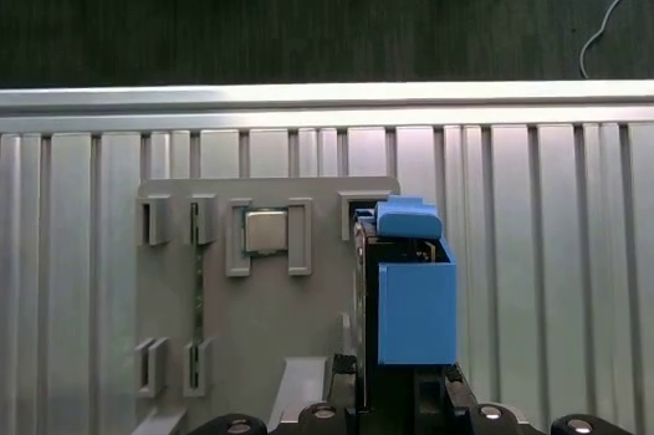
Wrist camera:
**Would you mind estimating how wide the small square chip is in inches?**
Roughly 1.2 inches

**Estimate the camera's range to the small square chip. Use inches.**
Roughly 14.8 inches

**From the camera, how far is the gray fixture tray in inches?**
Roughly 14.8 inches

